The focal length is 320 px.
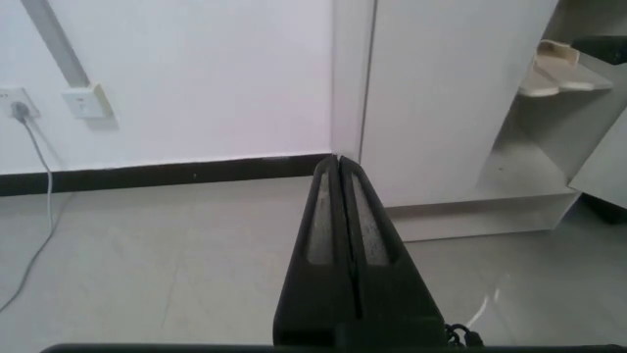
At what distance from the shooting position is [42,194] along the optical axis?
75.9 centimetres

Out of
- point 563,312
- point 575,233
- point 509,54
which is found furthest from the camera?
point 575,233

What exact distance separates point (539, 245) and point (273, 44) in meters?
0.68

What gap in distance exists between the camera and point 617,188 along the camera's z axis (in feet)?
1.82

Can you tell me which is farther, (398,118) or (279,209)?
(279,209)

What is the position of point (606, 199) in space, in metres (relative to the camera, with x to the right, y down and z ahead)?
(0.539, 0.035, 0.572)

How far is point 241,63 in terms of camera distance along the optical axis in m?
0.62

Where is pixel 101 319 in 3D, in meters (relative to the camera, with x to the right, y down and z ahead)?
(-0.369, 0.244, 0.553)

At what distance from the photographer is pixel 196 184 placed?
2.554ft

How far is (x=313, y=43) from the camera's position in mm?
606

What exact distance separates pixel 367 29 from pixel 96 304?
25.14 inches

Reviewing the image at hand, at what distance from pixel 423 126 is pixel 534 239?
1.410 ft

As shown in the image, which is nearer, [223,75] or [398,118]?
[398,118]

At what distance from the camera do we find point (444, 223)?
0.68 meters

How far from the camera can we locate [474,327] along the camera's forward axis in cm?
54.1

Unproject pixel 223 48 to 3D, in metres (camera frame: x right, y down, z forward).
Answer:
(-0.165, -0.248, 0.597)

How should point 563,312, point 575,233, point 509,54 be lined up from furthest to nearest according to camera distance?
1. point 575,233
2. point 563,312
3. point 509,54

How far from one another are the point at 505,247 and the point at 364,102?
0.47 m

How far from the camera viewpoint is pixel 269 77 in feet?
2.10

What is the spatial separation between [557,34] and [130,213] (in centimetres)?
96.0

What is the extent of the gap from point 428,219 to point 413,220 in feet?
0.11

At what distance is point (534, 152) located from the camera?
0.67 metres

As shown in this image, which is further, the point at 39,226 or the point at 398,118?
the point at 39,226
